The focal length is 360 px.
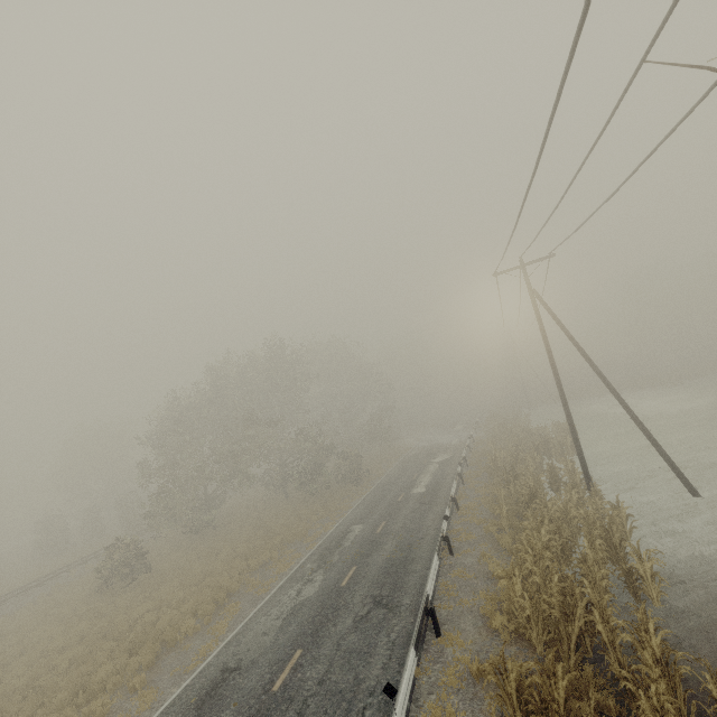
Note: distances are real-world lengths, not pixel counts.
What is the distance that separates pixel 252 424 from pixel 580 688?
24652mm

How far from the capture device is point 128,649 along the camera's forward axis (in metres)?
14.5

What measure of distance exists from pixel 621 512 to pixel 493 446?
1724 cm

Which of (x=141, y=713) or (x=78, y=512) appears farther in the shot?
(x=78, y=512)

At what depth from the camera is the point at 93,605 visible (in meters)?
20.1

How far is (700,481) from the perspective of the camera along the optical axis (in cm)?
1712

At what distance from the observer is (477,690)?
28.0 ft

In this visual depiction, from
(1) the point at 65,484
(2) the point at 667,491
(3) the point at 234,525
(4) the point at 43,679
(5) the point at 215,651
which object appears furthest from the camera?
(1) the point at 65,484

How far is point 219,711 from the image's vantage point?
9633 mm

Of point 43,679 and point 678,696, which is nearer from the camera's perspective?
point 678,696

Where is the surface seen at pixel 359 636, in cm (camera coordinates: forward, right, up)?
(1124, 2, -873)

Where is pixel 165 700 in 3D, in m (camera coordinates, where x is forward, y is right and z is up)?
(11.00, -5.93, -10.50)

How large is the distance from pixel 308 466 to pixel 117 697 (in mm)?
21171

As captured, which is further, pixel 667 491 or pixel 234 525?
pixel 234 525

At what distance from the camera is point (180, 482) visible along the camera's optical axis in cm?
2708

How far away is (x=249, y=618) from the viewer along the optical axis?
14.2 meters

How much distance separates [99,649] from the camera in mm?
14836

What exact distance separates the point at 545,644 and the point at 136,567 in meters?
26.3

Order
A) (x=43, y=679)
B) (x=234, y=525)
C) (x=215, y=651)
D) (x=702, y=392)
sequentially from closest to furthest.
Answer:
(x=215, y=651) → (x=43, y=679) → (x=234, y=525) → (x=702, y=392)

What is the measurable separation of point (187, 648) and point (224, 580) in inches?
169
